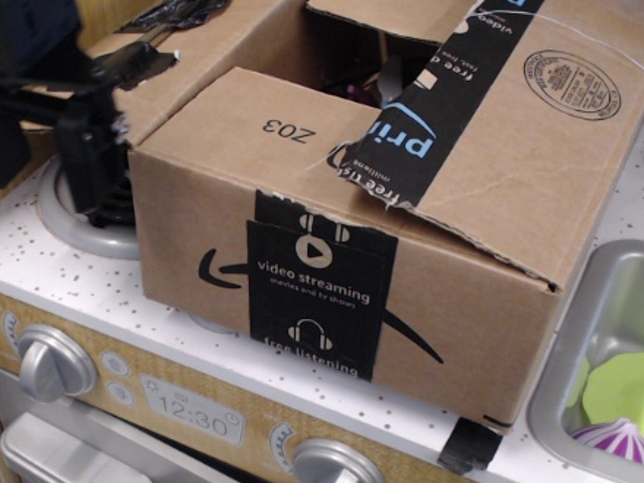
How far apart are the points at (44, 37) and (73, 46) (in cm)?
1.3
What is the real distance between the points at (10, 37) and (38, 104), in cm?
3.5
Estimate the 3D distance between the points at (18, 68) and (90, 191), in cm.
5.9
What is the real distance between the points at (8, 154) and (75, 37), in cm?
7.5
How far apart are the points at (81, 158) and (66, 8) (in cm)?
6.4
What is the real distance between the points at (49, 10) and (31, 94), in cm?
3.8
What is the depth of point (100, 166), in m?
0.400
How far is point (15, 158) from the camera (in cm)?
43.1
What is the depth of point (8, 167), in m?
0.428
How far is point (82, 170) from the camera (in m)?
0.380
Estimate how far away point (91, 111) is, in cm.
36.9
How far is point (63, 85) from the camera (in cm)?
35.7
